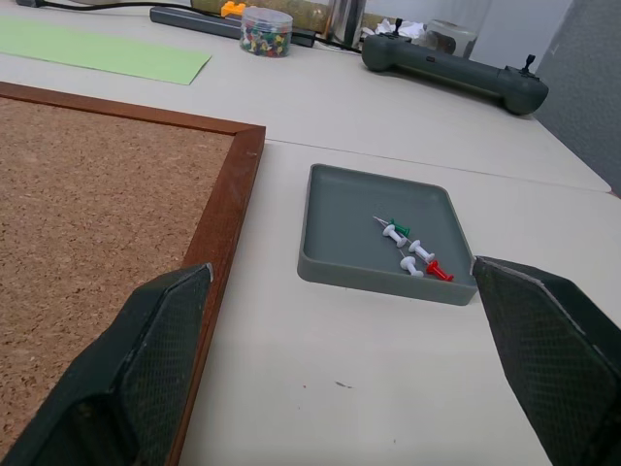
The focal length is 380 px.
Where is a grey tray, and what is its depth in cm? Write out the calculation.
Pixel: (330, 233)
Edge pixels: (303, 221), (469, 247)
Apparent size = √((469 − 303)² + (247 − 221)²) = 168 px
True size ≈ 9.7 cm
Distance = focal length × true size / apparent size = 380 × 9.7 / 168 = 21.9 cm
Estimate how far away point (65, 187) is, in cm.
19.1
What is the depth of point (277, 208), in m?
0.218
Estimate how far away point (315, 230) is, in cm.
20.6
